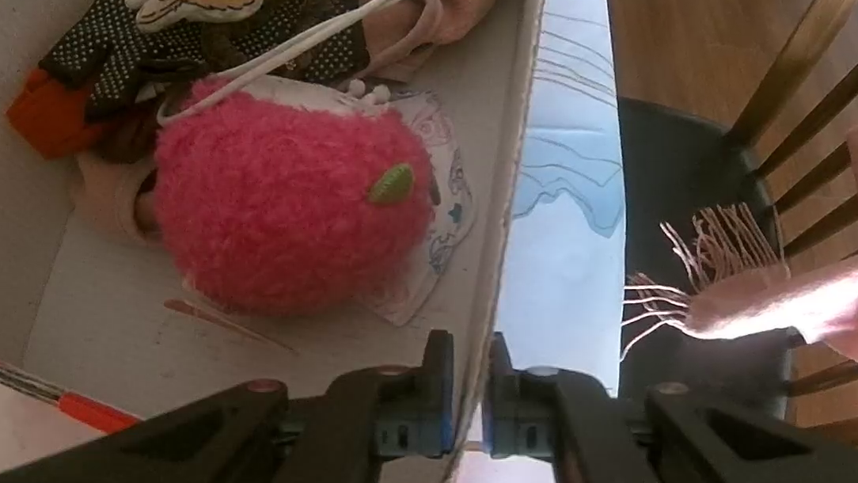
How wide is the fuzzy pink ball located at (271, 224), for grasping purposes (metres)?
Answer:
Roughly 0.064 metres.
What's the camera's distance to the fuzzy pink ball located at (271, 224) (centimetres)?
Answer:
Roughly 15.9 centimetres.
